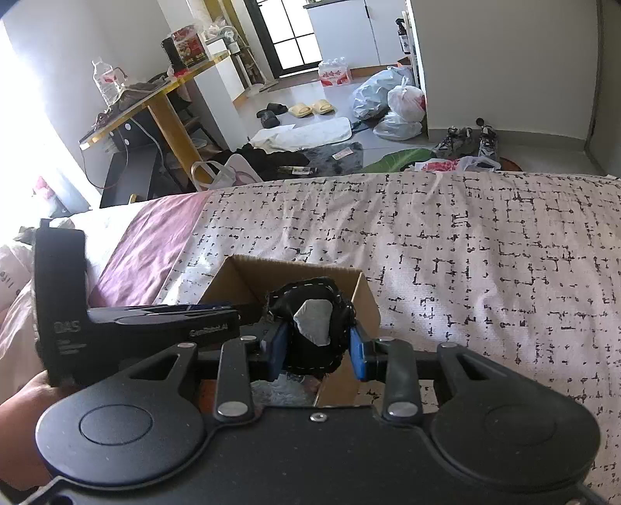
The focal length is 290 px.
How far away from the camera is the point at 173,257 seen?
0.49m

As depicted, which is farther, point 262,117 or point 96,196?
point 262,117

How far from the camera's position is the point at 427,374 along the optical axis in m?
0.08

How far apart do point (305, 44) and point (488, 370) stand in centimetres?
314.3

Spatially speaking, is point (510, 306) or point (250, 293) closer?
point (510, 306)

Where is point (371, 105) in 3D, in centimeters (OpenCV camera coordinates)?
(27.2, -77.2, 133.4)

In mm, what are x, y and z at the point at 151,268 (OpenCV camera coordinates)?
(-326, 25, 497)

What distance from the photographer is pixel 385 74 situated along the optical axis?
125.9 cm

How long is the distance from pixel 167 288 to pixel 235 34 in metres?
2.89

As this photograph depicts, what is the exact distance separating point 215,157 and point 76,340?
1.40 meters

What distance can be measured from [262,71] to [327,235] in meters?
3.00

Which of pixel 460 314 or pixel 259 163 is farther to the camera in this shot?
pixel 259 163

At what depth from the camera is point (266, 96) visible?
94.38 inches

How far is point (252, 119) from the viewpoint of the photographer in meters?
2.04

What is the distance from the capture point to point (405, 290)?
31.8 cm

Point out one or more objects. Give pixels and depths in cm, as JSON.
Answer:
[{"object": "white black-checked cover", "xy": [465, 241], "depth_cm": 33.3}, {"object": "yellow-legged table", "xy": [163, 112], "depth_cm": 73.7}]

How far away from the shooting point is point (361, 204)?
1.396 feet

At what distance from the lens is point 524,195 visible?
33.4 cm
